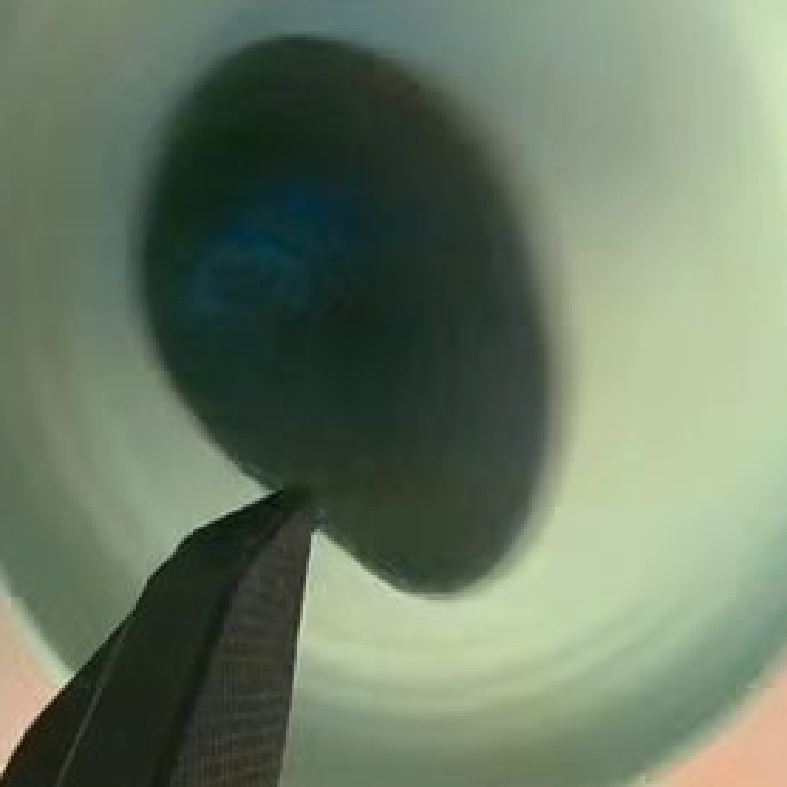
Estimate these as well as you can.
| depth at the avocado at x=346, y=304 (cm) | 19 |
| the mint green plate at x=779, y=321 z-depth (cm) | 23 |
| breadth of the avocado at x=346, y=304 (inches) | 3 |
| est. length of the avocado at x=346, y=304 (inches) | 4 |
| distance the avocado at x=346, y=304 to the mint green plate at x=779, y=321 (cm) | 9 |
